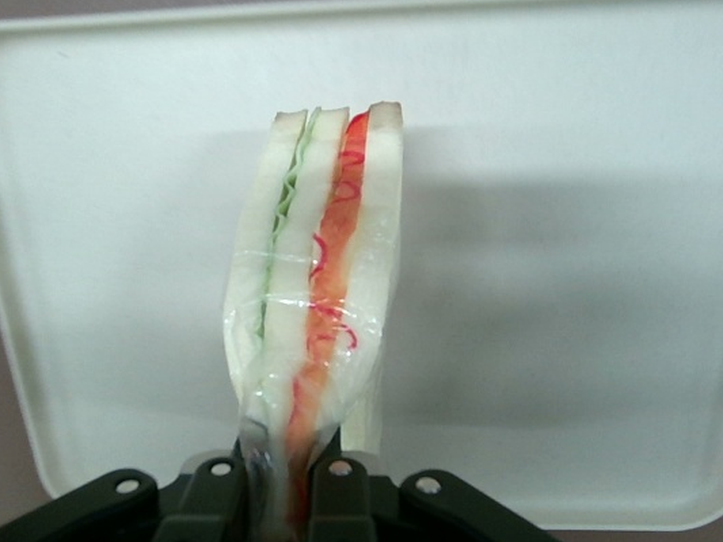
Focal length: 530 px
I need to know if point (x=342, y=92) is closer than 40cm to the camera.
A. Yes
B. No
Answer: A
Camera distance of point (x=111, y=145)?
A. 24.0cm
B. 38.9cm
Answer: A
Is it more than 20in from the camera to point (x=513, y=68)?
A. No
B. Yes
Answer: A
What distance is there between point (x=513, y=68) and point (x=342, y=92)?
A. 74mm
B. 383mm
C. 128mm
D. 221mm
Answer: A
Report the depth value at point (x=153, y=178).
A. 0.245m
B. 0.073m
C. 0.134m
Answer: A
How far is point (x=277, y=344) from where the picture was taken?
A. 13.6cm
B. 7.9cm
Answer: A
